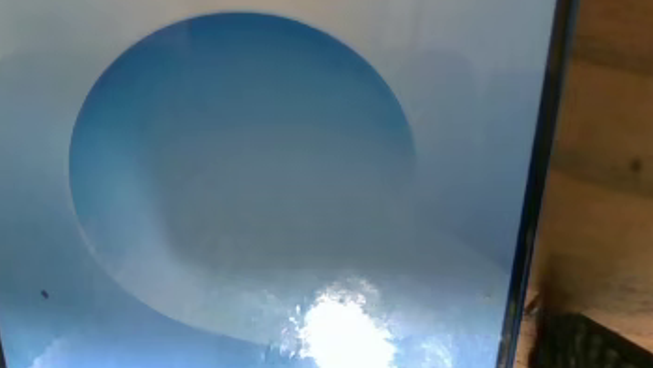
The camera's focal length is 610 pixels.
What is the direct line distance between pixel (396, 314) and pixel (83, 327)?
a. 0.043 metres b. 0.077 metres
a
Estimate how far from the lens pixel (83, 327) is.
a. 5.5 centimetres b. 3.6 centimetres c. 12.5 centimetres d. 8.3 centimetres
d
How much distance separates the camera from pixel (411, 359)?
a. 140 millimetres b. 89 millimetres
b
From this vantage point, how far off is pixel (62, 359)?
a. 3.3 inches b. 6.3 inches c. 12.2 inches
a
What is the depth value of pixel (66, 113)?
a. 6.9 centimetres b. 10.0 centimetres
a
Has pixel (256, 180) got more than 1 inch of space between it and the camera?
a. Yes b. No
a
